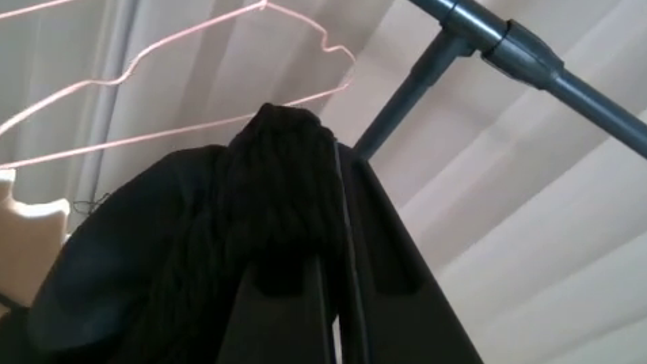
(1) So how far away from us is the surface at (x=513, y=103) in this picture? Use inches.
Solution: Around 29.4 inches
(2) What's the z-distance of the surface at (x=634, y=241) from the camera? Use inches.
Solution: Around 33.0 inches
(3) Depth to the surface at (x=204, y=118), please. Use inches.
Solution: Around 36.2 inches
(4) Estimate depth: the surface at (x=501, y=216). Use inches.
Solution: Around 34.8 inches
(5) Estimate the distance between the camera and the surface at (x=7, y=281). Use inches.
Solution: Around 44.3 inches
